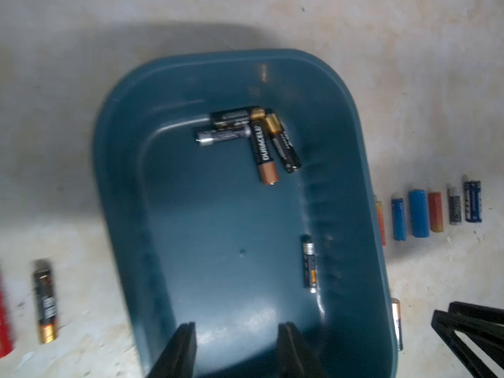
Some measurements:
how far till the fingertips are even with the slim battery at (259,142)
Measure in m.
approx. 0.133m
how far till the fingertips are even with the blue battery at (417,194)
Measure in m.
approx. 0.166m
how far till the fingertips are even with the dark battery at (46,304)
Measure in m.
approx. 0.045m
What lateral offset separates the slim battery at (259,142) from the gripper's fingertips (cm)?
right 1.4cm
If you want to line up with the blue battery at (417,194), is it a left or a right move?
right
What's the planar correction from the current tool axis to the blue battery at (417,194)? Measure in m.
right 0.185m and down 0.024m
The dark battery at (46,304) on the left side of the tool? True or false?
true
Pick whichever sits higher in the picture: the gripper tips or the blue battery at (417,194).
the blue battery at (417,194)
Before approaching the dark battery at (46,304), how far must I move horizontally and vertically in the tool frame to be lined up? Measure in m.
left 0.124m and down 0.037m
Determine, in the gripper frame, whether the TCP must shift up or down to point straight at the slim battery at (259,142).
up
